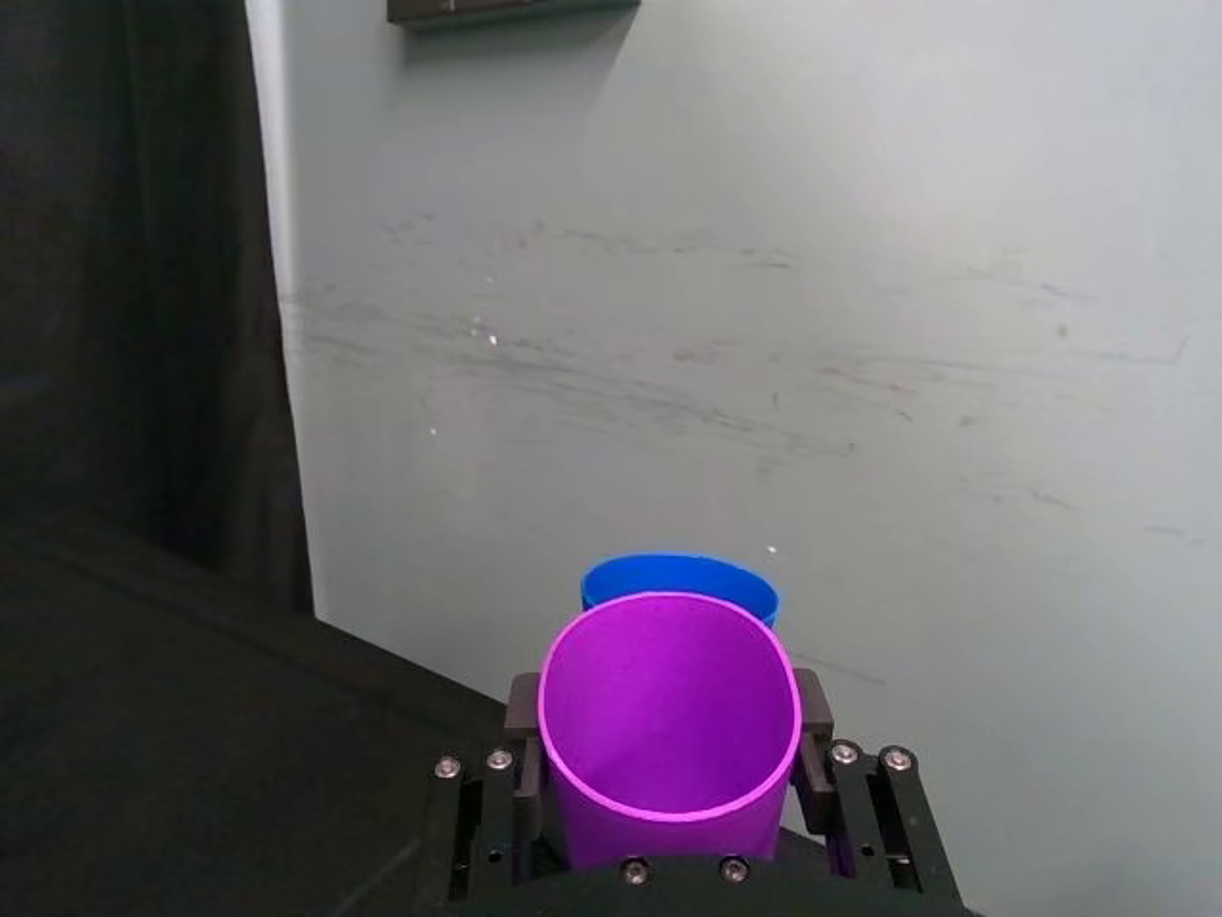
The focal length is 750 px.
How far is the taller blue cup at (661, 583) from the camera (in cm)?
24.5
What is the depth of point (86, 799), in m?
0.371
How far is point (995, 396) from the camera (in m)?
0.535
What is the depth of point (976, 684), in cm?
58.4
